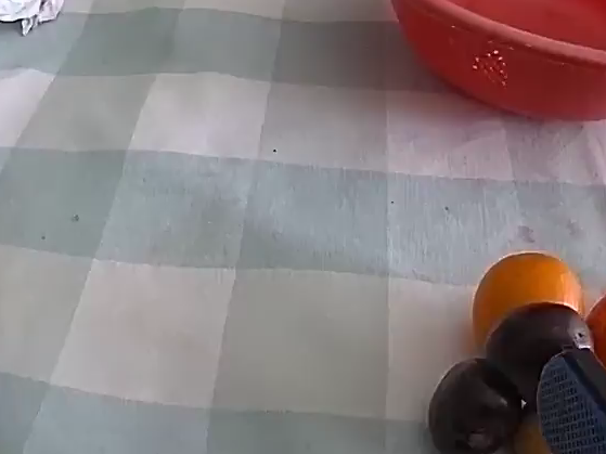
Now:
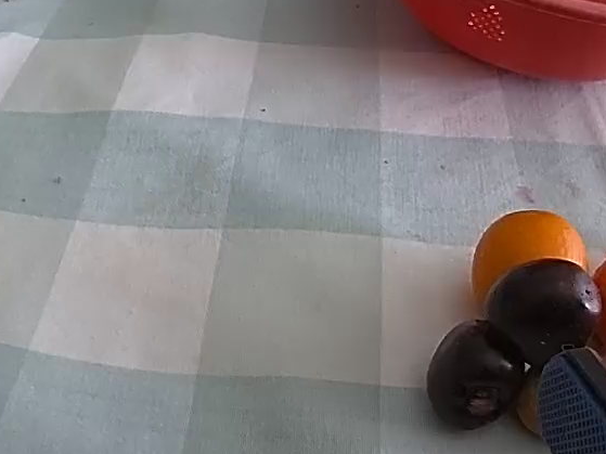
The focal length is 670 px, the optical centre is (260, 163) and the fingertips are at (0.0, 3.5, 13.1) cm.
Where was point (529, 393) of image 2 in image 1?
[526, 425]
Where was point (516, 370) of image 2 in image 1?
[513, 407]
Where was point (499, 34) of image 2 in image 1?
[502, 78]
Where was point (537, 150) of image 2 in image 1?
[538, 190]
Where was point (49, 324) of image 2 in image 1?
[69, 359]
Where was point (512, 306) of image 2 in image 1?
[509, 347]
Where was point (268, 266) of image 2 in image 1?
[279, 305]
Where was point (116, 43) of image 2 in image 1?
[131, 82]
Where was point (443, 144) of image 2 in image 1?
[448, 186]
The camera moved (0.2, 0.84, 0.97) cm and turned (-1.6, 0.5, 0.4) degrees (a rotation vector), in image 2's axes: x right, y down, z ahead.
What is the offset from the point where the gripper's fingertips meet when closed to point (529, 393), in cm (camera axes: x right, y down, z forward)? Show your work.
In image 1: (526, 425)
Lens distortion: too large to triangulate
Depth ≈ 16.4 cm
Right of the camera ≈ 7.3 cm
Down from the camera ≈ 6.2 cm
Offset = (right, down, depth) - fingertips = (7.3, 6.2, 16.4) - (0.0, 3.5, 13.1) = (7.3, 2.7, 3.3) cm
Would closing now pinch that exact spot? no
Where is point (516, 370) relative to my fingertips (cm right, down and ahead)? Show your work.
In image 1: (513, 407)
Lens distortion: too large to triangulate
Depth ≈ 16.0 cm
Right of the camera ≈ 6.7 cm
Down from the camera ≈ 5.4 cm
Offset = (right, down, depth) - fingertips = (6.7, 5.4, 16.0) - (0.0, 3.5, 13.1) = (6.7, 1.9, 2.9) cm
Would closing now pinch that exact spot? no
